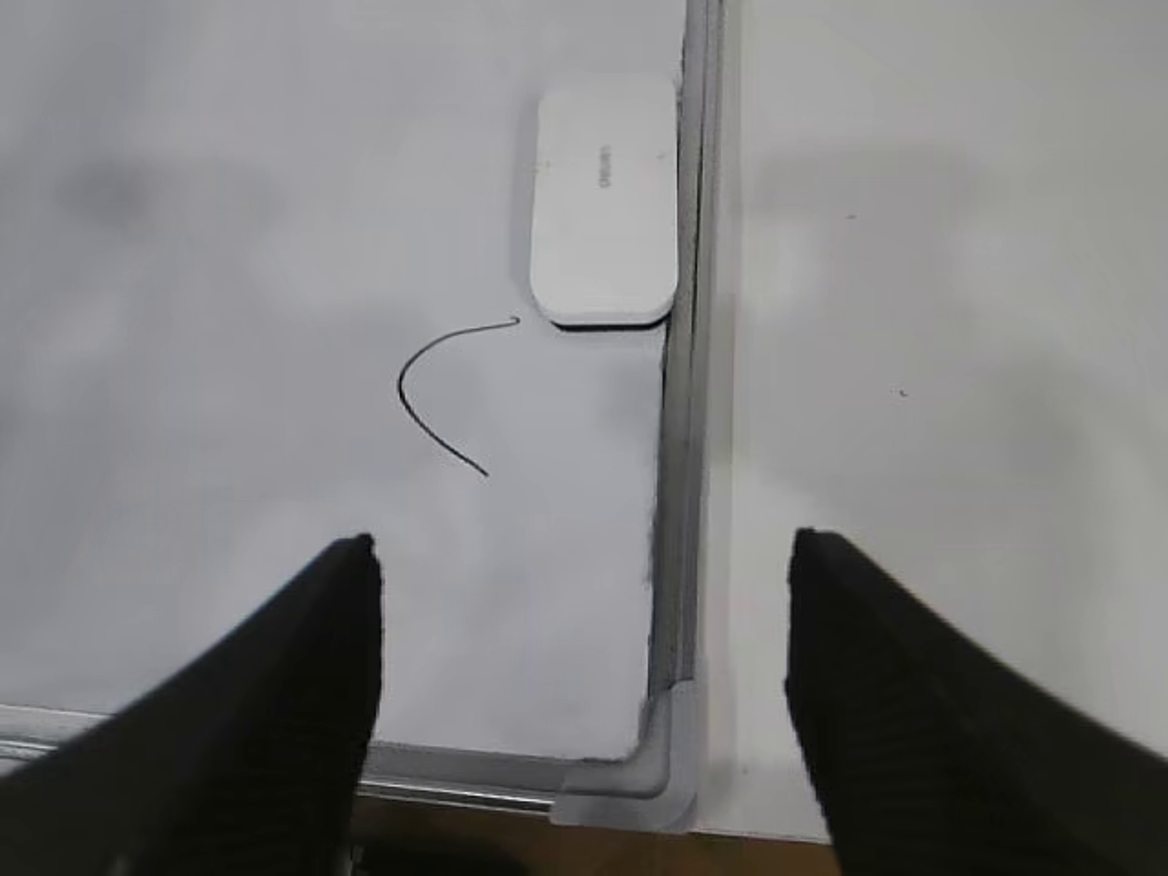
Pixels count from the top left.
What would you say the width of the eraser is (millimeters)? Leave out the unit.
62
How far back from the lens is the eraser (millimeters)? Leave out the unit.
390
